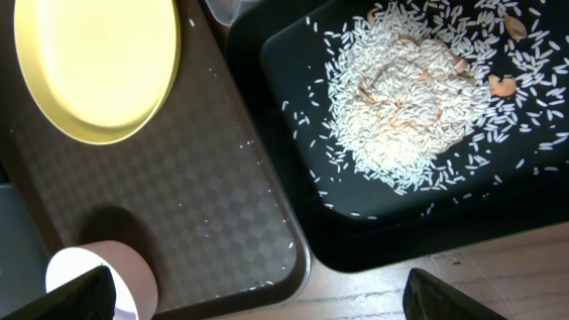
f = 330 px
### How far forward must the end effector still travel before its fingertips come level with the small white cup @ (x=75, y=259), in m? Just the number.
0.180

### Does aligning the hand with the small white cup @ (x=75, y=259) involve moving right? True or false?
false

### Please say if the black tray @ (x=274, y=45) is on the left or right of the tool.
right

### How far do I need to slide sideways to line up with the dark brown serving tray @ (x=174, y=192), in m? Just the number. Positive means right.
-0.078

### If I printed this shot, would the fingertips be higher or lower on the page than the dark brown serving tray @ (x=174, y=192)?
lower

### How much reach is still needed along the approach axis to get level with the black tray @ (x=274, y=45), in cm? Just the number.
19.3

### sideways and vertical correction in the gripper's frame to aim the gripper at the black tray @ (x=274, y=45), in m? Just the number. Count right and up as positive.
[0.014, 0.058]

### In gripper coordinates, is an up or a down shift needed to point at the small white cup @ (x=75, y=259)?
down

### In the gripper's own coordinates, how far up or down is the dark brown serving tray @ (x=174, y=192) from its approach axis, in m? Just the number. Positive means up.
-0.071

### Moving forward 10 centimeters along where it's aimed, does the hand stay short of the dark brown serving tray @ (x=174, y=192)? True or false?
true

